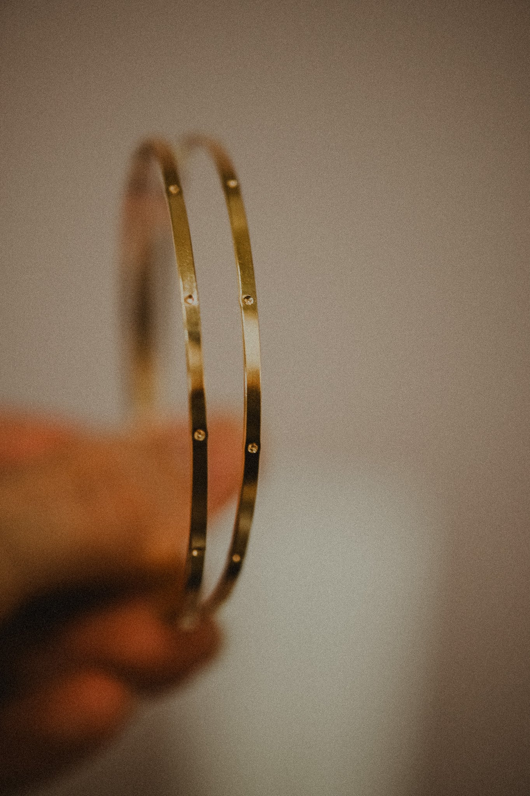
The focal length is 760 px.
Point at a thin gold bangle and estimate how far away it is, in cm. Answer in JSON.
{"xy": [249, 365], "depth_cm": 9.8}
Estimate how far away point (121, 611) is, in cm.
12.6
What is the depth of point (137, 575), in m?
0.123
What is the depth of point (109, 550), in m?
0.118
